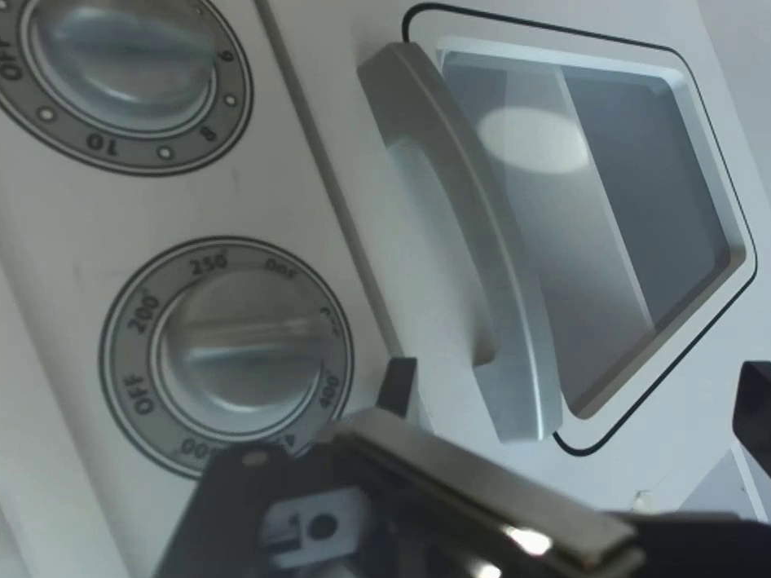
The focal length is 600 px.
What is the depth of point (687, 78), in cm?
33.3
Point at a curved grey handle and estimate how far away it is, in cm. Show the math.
Location: (415, 107)
Edge pixels: (397, 43), (548, 434)
Apparent size = sqrt((548 - 397)^2 + (434 - 43)^2) = 419 px
Real size: about 12.2 cm
Depth = focal length * real size / apparent size = 600 * 12.2 / 419 = 17.5 cm
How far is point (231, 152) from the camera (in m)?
0.152
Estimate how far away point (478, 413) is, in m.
0.183
